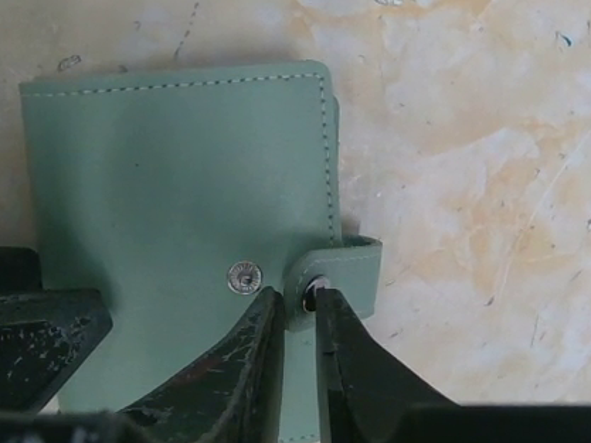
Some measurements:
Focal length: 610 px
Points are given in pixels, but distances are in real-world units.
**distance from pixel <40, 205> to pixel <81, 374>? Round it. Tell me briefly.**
About 4 cm apart.

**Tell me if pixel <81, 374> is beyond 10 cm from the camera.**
yes

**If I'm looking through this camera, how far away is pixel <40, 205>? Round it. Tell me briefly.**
Close to 15 cm.

